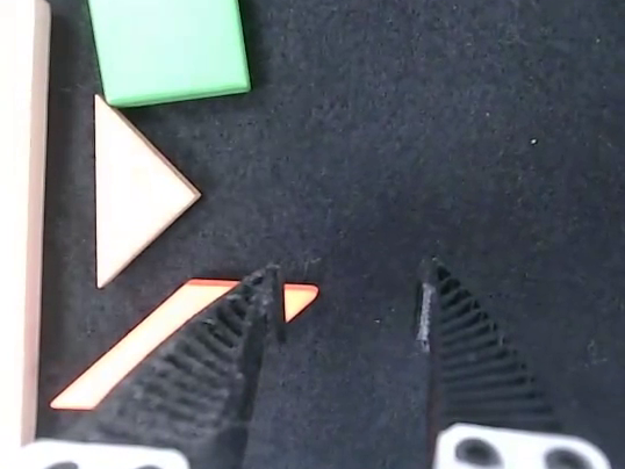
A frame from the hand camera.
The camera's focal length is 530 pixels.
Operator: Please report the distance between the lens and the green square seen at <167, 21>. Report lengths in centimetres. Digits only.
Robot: 13.0
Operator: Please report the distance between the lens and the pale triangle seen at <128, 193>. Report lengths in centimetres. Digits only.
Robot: 13.6
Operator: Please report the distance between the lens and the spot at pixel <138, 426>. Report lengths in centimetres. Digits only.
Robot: 8.3
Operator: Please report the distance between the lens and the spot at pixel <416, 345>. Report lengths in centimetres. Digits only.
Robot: 15.3
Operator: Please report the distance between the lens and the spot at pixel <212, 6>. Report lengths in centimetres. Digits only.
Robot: 13.0
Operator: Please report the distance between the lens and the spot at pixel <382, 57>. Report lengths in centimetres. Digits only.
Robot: 14.1
